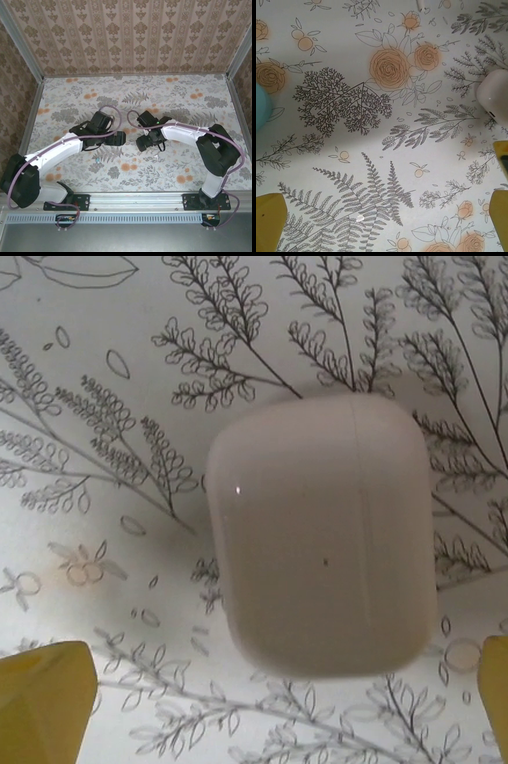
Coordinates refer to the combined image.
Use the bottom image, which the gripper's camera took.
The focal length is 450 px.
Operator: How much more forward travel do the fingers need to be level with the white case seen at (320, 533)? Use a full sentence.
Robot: The white case seen at (320, 533) lies ahead of the gripper tips, along the gripper axis, by 0.007 metres.
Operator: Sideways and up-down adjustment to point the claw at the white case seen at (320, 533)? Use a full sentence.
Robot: In its own frame, the gripper should go toward the white case seen at (320, 533) by 0.007 metres to the right and 0.026 metres up.
